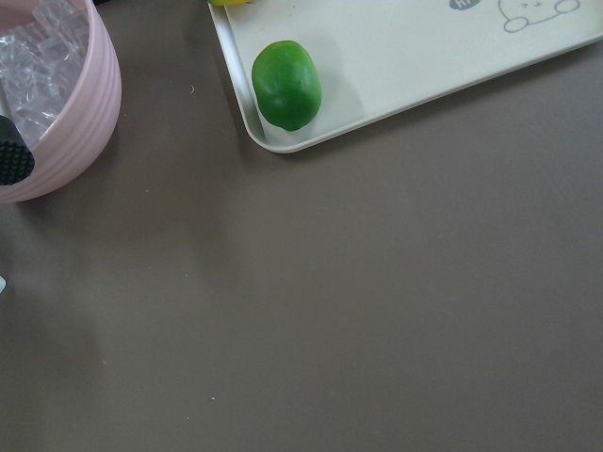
> Not the pixel distance, the real one: how far is the surface at 454,218 from the surface at 285,278, in inches?
approximately 5.1 inches
> Please tell me the depth of the surface at 222,227 as seen from the camera. Give it in inches.
approximately 13.6 inches
> How far off is the surface at 390,193 from whoever took this picture, in inches?
approximately 12.9 inches
> which one is more distant the surface at 578,293 or the surface at 14,50
the surface at 14,50
> How much is the distance from the surface at 515,194 to the surface at 222,227, in inches?
approximately 8.6 inches
